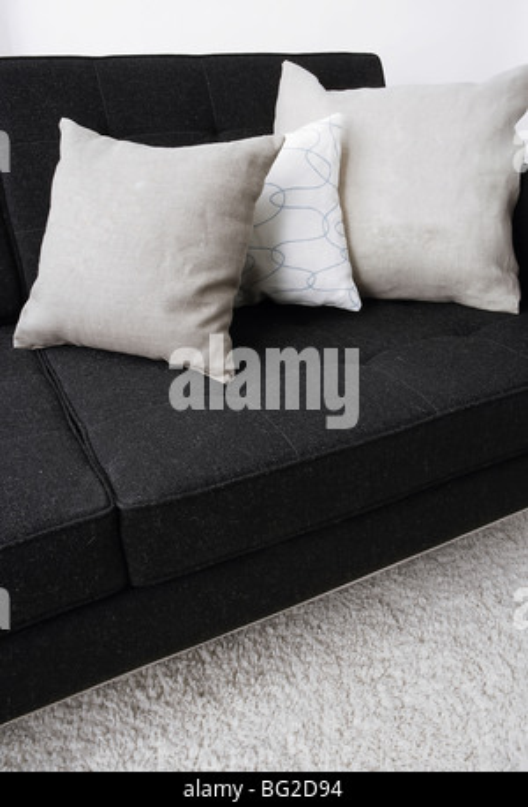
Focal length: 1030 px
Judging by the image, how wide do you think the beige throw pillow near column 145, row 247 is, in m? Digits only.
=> 0.46
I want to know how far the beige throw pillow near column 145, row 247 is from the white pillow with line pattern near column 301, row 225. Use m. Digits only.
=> 0.38
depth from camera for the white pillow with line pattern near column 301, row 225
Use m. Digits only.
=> 2.12
